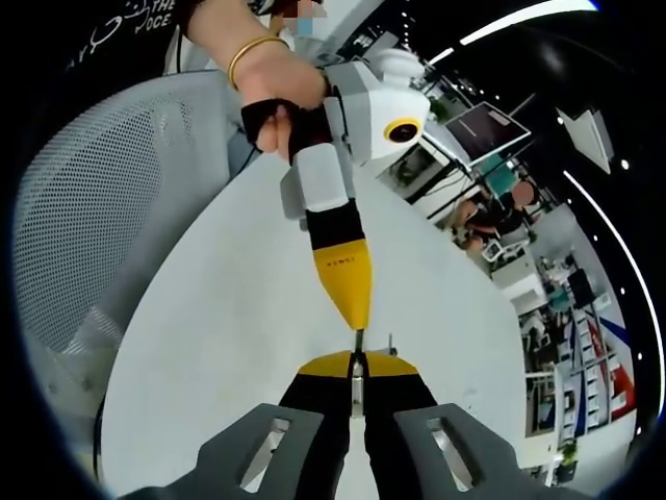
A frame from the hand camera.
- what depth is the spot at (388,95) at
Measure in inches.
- Approx. 4.3 inches
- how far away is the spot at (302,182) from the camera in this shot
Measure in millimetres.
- Approx. 97 millimetres
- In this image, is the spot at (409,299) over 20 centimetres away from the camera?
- Yes
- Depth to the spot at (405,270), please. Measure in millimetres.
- Approx. 419 millimetres
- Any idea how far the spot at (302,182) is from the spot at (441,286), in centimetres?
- Approx. 45.9 centimetres
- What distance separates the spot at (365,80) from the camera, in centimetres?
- Approx. 10.4 centimetres
